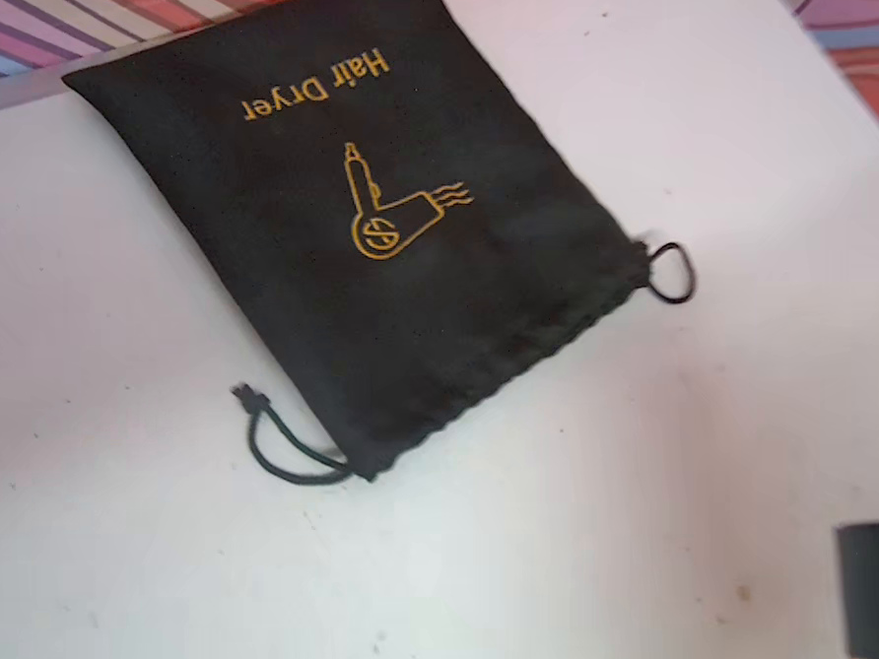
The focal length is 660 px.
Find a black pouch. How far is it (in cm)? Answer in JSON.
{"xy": [410, 245], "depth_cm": 34.4}
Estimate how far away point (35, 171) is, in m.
0.316
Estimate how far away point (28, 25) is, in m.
0.337
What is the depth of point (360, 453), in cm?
29.4
